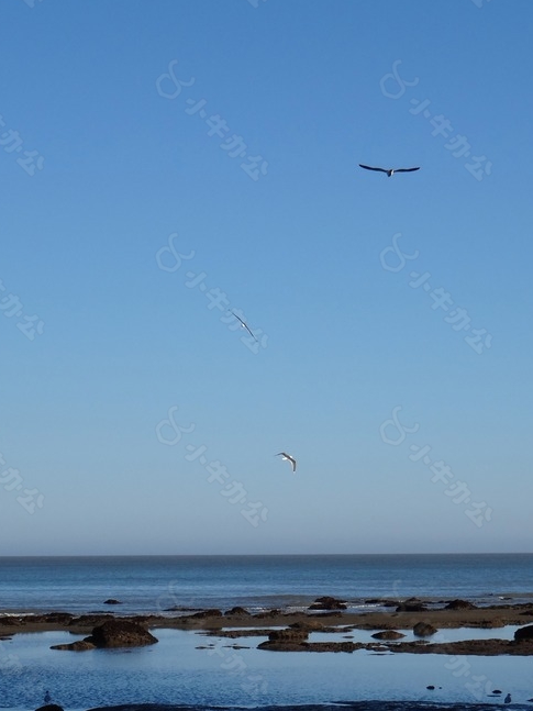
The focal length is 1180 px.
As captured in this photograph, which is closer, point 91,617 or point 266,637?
point 266,637

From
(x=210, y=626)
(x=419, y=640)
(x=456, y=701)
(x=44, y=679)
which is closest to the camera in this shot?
(x=456, y=701)

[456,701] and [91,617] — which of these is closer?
[456,701]

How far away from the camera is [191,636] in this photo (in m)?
62.3

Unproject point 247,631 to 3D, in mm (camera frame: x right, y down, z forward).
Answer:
(-1052, 15306, 64540)

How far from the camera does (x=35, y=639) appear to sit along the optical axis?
199ft

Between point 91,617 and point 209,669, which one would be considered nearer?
point 209,669

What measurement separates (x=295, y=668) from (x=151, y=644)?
1445cm

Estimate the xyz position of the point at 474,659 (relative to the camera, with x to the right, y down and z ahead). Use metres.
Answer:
(8.27, 12.15, 45.95)

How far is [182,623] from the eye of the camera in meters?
72.4

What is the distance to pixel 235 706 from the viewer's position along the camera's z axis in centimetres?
3224

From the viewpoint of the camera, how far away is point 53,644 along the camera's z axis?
186 feet

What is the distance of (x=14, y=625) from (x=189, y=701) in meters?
37.9

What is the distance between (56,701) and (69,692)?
2393mm

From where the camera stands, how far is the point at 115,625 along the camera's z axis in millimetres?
56005

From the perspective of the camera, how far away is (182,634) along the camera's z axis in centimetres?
6421

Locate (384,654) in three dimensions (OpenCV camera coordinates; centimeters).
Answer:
(499, 1272, 4918)

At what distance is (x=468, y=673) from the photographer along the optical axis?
41.0 meters

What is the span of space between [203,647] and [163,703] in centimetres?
2161

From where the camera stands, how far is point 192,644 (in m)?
56.8

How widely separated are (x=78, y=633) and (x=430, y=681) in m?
31.7

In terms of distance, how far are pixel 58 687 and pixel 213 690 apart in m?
5.40

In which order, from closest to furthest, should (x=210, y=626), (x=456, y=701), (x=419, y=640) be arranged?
(x=456, y=701)
(x=419, y=640)
(x=210, y=626)
